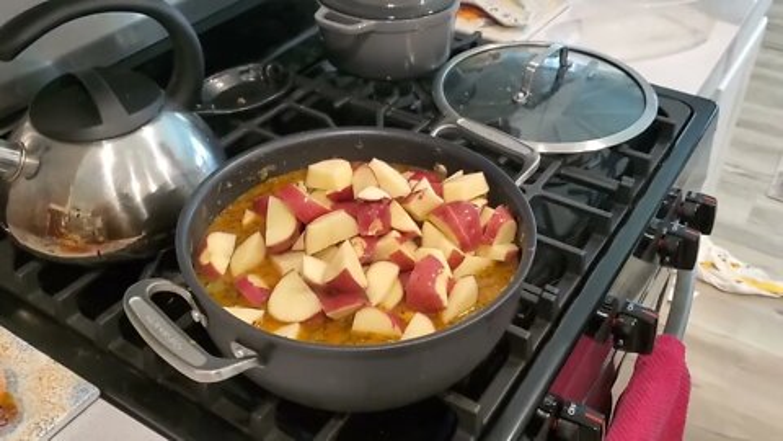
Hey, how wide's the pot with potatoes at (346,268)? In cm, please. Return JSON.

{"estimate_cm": 24.8}

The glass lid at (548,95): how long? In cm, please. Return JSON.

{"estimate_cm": 26.1}

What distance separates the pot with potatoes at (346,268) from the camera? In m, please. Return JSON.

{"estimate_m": 1.064}

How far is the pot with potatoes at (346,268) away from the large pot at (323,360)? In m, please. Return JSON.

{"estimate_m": 0.104}

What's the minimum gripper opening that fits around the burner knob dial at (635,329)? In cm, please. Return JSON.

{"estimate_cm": 4.3}

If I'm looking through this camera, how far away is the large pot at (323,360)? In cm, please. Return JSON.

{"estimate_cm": 98.8}

